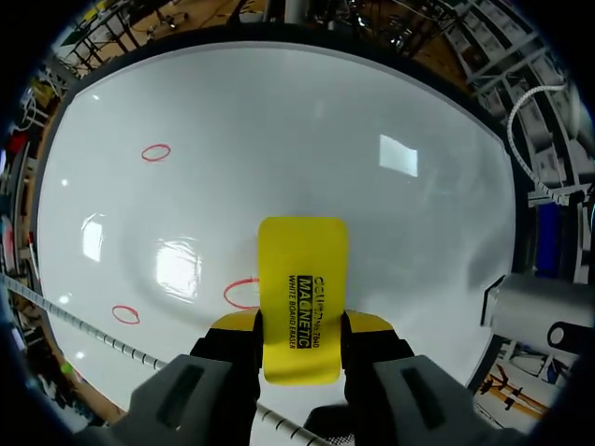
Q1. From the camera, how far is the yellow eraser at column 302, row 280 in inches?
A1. The estimated depth of the yellow eraser at column 302, row 280 from the camera is 3.7 inches.

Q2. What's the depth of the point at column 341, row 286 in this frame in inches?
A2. From where the picture was taken, the point at column 341, row 286 is about 3.7 inches away.

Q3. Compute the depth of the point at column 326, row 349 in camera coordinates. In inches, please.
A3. In camera coordinates, the point at column 326, row 349 has a depth of 3.5 inches.

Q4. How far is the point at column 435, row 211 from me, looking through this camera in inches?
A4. The z-distance from the camera to the point at column 435, row 211 is 6.2 inches.

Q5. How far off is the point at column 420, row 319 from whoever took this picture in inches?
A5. The point at column 420, row 319 sits 6.0 inches from the camera.

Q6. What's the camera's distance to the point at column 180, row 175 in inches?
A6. The point at column 180, row 175 has a depth from the camera of 5.6 inches.

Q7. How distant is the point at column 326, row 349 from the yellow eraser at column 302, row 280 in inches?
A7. A straight line from the yellow eraser at column 302, row 280 to the point at column 326, row 349 would be 1.7 inches long.

